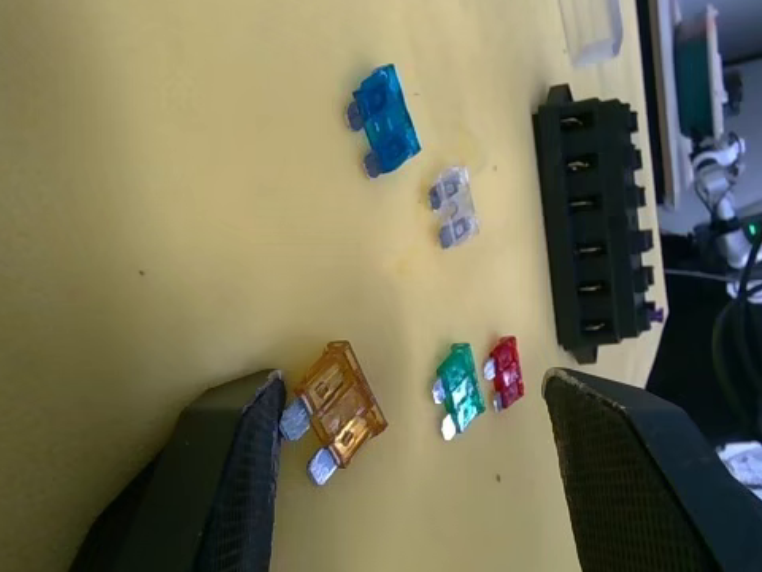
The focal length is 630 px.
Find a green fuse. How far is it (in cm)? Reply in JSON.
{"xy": [454, 390], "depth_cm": 14.5}
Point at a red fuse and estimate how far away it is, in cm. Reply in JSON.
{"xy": [504, 371], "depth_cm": 17.5}
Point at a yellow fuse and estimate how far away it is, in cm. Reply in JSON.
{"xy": [334, 402], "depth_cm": 10.4}
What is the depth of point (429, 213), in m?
0.146
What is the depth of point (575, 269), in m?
0.232
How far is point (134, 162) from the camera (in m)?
0.076
